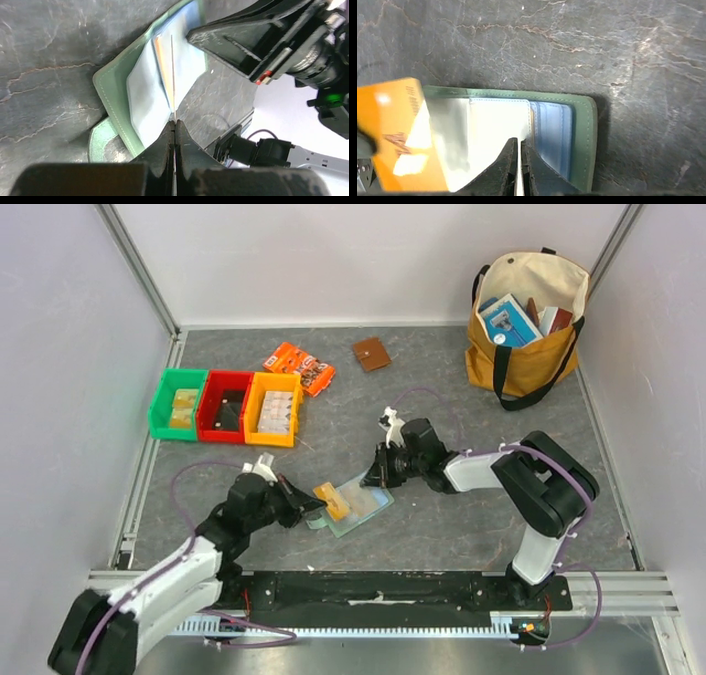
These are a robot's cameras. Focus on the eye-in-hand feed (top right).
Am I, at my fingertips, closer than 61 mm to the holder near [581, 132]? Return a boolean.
True
